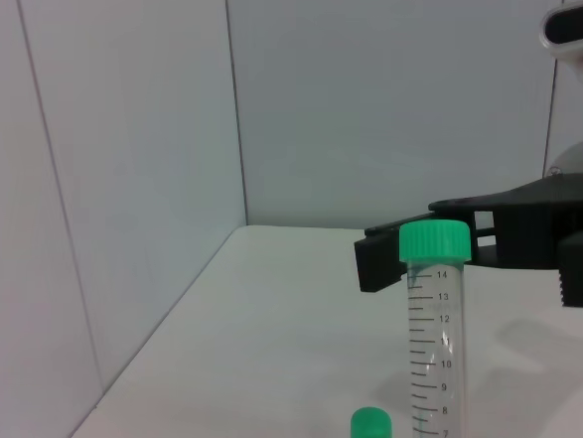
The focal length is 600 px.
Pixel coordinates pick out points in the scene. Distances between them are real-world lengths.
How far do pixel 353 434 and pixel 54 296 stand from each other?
24.2 cm

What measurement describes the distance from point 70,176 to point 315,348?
0.265 metres

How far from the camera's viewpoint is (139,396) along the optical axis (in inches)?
19.87

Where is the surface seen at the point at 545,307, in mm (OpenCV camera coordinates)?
(252, 88, 605)

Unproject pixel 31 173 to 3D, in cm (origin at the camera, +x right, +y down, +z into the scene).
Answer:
(-16.9, -3.0, 39.5)

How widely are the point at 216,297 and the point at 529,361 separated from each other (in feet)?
1.030

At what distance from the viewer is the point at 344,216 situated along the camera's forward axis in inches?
31.24

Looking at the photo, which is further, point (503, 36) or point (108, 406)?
point (503, 36)

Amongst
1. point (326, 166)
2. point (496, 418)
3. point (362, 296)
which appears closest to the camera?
point (496, 418)

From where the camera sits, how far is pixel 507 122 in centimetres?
69.4

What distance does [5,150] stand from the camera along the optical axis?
371 millimetres

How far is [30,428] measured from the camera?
16.51 inches

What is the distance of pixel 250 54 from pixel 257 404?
0.417m

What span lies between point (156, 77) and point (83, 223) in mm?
162

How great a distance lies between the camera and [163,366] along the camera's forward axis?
541 millimetres

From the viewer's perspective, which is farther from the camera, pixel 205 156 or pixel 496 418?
pixel 205 156

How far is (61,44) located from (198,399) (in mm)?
291

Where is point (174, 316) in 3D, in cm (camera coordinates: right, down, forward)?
(-11.9, 9.9, 61.6)

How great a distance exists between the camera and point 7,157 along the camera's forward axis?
1.225 ft

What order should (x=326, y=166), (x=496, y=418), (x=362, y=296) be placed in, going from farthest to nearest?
(x=326, y=166) > (x=362, y=296) > (x=496, y=418)

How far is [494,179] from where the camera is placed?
0.726 m

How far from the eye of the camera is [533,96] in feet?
2.218
